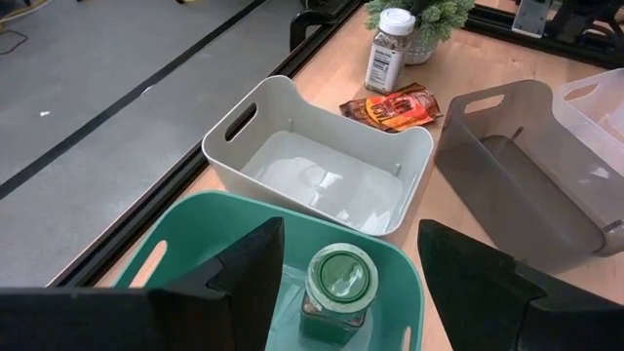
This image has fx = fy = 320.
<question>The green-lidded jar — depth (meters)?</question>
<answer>around 0.189 metres</answer>
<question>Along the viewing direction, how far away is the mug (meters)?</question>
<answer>This image doesn't seem to have a mug in it.</answer>
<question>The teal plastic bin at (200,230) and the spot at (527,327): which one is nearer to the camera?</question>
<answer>the spot at (527,327)</answer>
